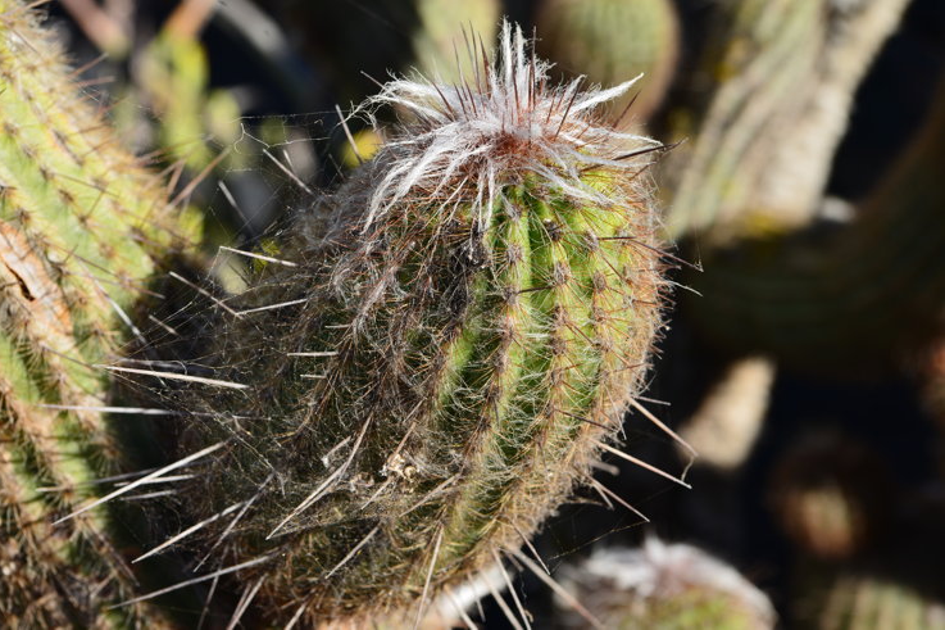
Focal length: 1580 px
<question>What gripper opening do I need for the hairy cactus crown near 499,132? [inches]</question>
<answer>Something like 2.6 inches.</answer>
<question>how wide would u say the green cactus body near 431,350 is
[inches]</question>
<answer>Somewhere near 3.8 inches.</answer>
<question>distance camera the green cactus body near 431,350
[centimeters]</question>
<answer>About 39.2 centimeters.</answer>
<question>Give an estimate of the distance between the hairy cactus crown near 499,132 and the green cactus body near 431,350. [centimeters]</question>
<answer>Estimated: 5.7 centimeters.</answer>
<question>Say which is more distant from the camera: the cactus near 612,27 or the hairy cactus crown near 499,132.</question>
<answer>The cactus, it's more distant.</answer>
